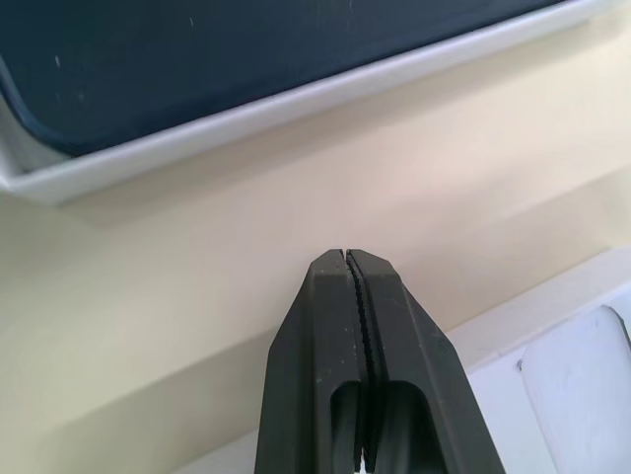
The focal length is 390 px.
In the real scene, point column 571, row 214 and point column 528, row 429 are separated by 0.066 m, point to point.
The distance from the camera to point column 370, row 230 comes out to 0.106 m.
Weighing point column 455, row 134 against point column 411, row 356 for camera distance, the nearer is point column 411, row 356.
The distance from the camera to point column 528, row 429 comes out to 0.112 m.
The distance of point column 295, row 307 from point column 370, row 230 is about 0.038 m.
The estimated depth of point column 295, row 307 from the camera is 0.077 m.
The straight-line distance between point column 411, row 356 and point column 455, row 134 is 0.077 m.
The camera is separated from point column 542, row 440 by 0.114 m.
